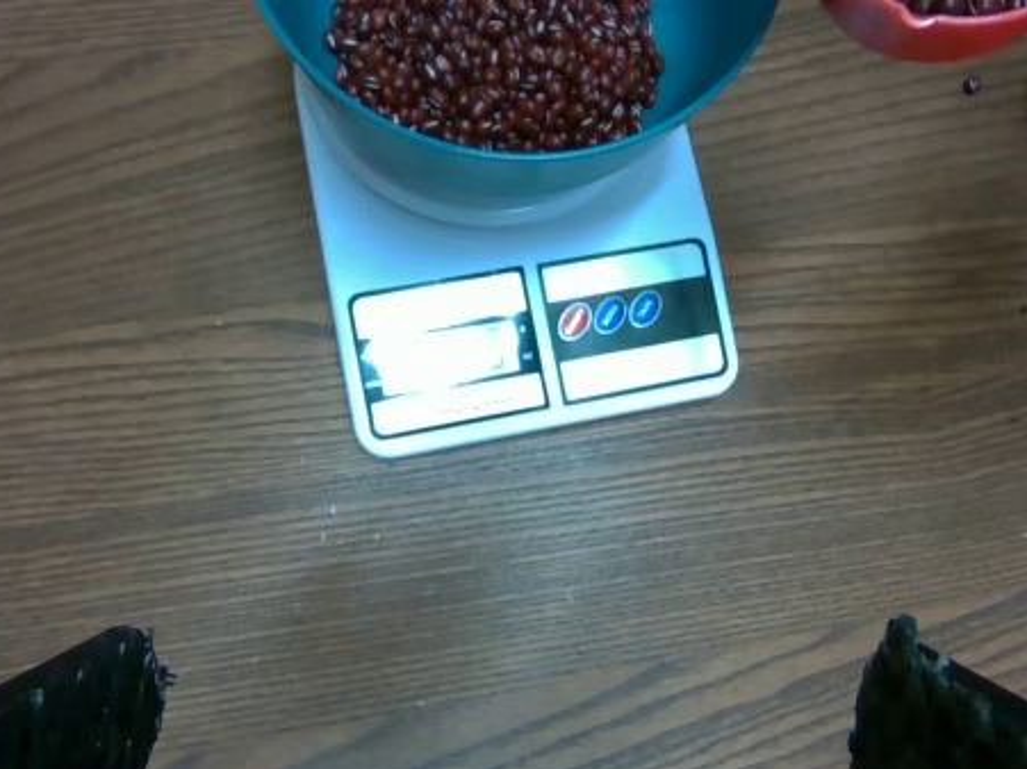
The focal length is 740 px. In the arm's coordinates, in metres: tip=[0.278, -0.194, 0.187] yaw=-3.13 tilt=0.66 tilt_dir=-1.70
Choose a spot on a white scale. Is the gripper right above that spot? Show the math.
White scale: at (531, 317)
Where the gripper would land: (464, 594)
Gap right in the image ≈ 0.022 m
Gap up in the image ≈ 0.106 m
Image right, in the arm's axes = (cos(yaw), sin(yaw)) = (cos(-3.13), sin(-3.13)) = (-1.000, -0.012)
Image up, in the arm's axes = (-sin(yaw), cos(yaw)) = (0.012, -1.000)
Move = gap right × image right + gap up × image up = 0.022 × (-1.000, -0.012) + 0.106 × (0.012, -1.000) = (-0.021, -0.106) m
New position = tip + move = (0.278, -0.194) + (-0.021, -0.106) = (0.257, -0.300) m
Distance to move = √((-0.021)² + (-0.106)²) = 0.108 m
Lined up (within 0.02 m)? 0.108 ≥ 0.02, so no
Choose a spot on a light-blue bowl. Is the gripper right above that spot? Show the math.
Light-blue bowl: at (704, 44)
Where the gripper would land: (464, 594)
Gap right in the image ≈ 0.079 m
Gap up in the image ≈ 0.198 m
Image right, in the arm's axes = (cos(yaw), sin(yaw)) = (cos(-3.13), sin(-3.13)) = (-1.000, -0.012)
Image up, in the arm's axes = (-sin(yaw), cos(yaw)) = (0.012, -1.000)
Move = gap right × image right + gap up × image up = 0.079 × (-1.000, -0.012) + 0.198 × (0.012, -1.000) = (-0.077, -0.199) m
New position = tip + move = (0.278, -0.194) + (-0.077, -0.199) = (0.201, -0.393) m
Distance to move = √((-0.077)² + (-0.199)²) = 0.213 m
Lined up (within 0.02 m)? 0.213 ≥ 0.02, so no
